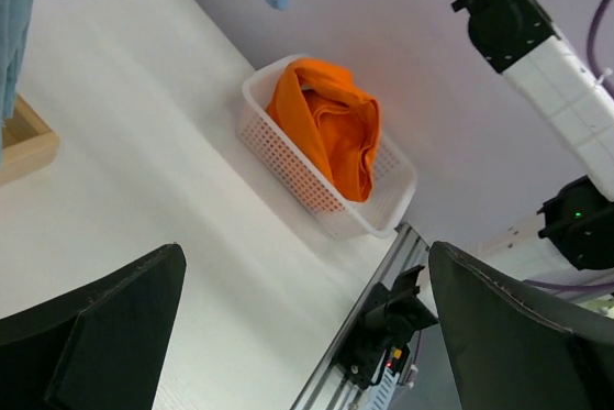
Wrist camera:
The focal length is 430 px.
Input: Would a 77 mm slot accommodate the orange cloth at pixel (330, 120) widthwise? Write 1 for yes and 0 for no.
Output: 0
Input: For this image, determine the depth of the orange cloth at pixel (330, 120). Give it in millimeters.
Output: Around 715 mm.
Input: Check the length of the orange cloth at pixel (330, 120). Give it in millimeters.
Output: 208 mm end to end.
